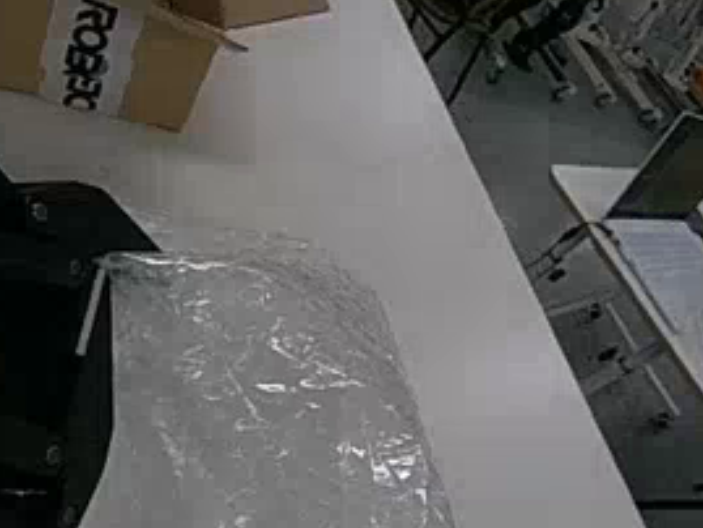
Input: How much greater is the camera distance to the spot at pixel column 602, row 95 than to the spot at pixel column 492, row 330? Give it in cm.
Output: 314.5 centimetres
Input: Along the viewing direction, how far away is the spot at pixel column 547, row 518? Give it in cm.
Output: 43.1 centimetres
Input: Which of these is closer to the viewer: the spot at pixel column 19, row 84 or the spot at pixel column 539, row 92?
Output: The spot at pixel column 19, row 84
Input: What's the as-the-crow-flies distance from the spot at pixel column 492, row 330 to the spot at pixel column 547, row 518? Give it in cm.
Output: 16.9 centimetres
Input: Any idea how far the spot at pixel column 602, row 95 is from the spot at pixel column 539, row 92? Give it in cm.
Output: 63.7 centimetres
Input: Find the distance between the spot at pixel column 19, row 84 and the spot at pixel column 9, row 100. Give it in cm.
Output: 1.6 centimetres
